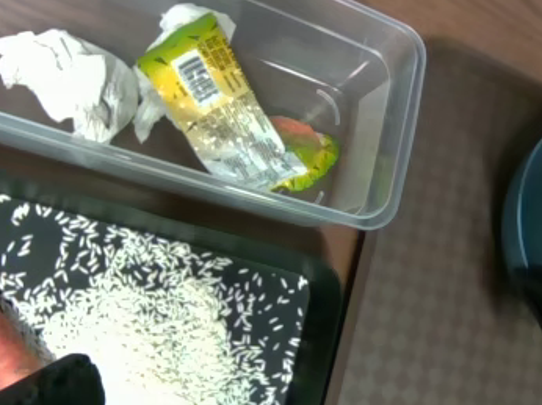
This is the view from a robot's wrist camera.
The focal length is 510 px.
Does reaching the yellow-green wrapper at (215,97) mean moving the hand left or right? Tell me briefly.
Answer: Going by the photo, left.
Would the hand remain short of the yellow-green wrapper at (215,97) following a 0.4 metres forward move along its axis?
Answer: No
